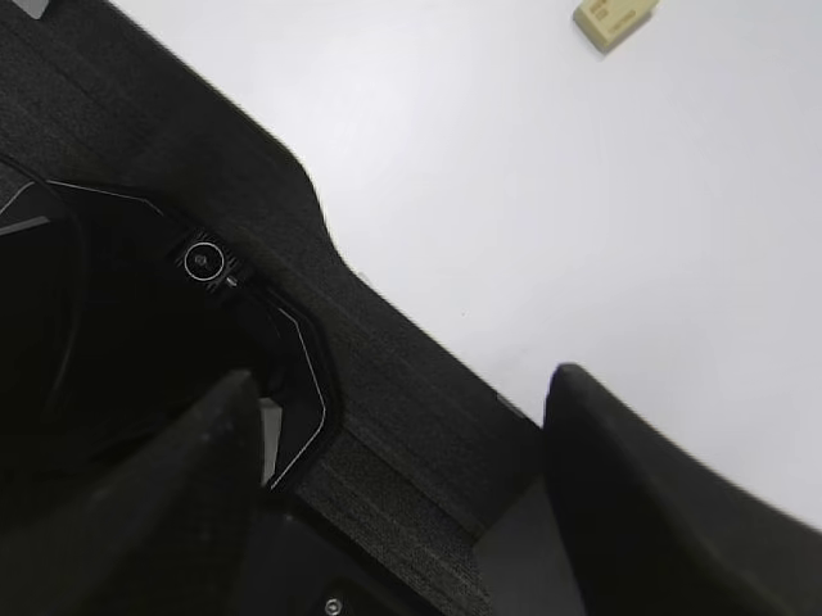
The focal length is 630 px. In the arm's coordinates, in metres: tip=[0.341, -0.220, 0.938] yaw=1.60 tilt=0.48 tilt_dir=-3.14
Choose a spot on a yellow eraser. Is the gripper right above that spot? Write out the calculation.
Yellow eraser: pixel (604, 19)
Where the gripper would land: (390, 328)
Gap right in the picture ~ 0.091 m
Gap up in the picture ~ 0.146 m
Picture right, in the arm's axes = (cos(yaw), sin(yaw)) = (cos(1.60), sin(1.60)) = (-0.029, 1.000)
Picture up, in the arm's axes = (-sin(yaw), cos(yaw)) = (-1.000, -0.029)
Move = gap right * picture right + gap up * picture up = 0.091 * (-0.029, 1.000) + 0.146 * (-1.000, -0.029) = (-0.149, 0.087) m
Target = tip + move = (0.341, -0.220) + (-0.149, 0.087) = (0.192, -0.133) m
Length of the move = sqrt((-0.149)**2 + 0.087**2) = 0.173 m
Lined up (within 0.02 m)? 0.173 >= 0.02, so no
